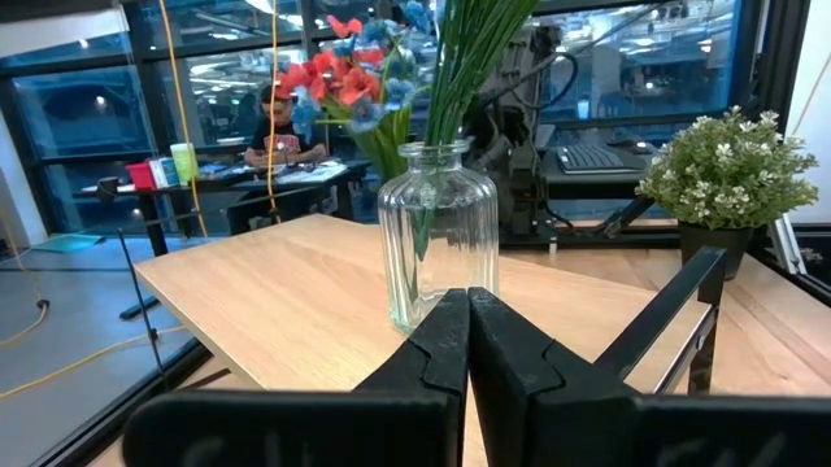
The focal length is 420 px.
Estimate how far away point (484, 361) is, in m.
0.084
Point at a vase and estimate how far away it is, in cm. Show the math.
Position in the image: (436, 201)
Edge pixels: (383, 241), (498, 228)
Size in pixels = √((498 - 383)² + (241 - 228)²) = 116 px
Real size ≈ 6.1 cm
Depth = focal length × real size / size in pixels = 420 × 6.1 / 116 = 22.1 cm
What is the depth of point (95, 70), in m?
3.461
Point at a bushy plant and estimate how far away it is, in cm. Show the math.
Position in the image: (722, 180)
Edge pixels: (710, 118), (741, 227)
Size in pixels = √((741 - 710)² + (227 - 118)²) = 113 px
Real size ≈ 14.8 cm
Depth = focal length × real size / size in pixels = 420 × 14.8 / 113 = 55.0 cm
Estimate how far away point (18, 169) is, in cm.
351.9
